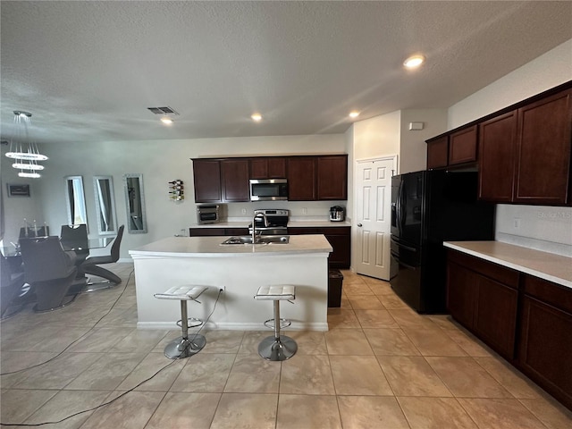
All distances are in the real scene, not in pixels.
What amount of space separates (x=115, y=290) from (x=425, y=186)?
15.5 ft

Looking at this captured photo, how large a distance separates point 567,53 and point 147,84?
153 inches

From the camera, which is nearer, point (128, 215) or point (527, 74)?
point (527, 74)

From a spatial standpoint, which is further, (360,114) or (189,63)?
(360,114)

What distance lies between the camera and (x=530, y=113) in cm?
187

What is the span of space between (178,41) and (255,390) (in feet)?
9.01

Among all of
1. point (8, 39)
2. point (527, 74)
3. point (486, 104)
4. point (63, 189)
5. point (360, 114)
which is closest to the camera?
point (8, 39)

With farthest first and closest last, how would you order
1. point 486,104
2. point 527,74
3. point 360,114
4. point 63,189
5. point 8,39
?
point 63,189, point 360,114, point 486,104, point 527,74, point 8,39

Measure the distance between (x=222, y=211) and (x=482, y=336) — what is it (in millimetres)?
4523

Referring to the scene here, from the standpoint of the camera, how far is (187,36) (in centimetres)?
171

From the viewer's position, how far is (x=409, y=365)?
1.90 meters

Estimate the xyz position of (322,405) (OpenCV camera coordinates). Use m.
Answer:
(0.25, 1.32, 1.55)

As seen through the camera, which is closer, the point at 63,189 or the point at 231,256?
the point at 231,256

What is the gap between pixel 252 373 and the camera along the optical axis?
1.85 metres

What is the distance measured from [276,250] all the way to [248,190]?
2.54 metres

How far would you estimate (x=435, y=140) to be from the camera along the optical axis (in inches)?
123

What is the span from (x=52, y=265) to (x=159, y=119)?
2.53 metres

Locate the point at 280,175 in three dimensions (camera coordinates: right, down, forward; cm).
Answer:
(-12, -79, 454)

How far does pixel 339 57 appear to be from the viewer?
1990mm

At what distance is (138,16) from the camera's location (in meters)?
1.51

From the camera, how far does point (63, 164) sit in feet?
16.4

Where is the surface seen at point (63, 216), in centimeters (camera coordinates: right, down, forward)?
(-506, 5, 509)

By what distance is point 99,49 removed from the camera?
1.84 meters
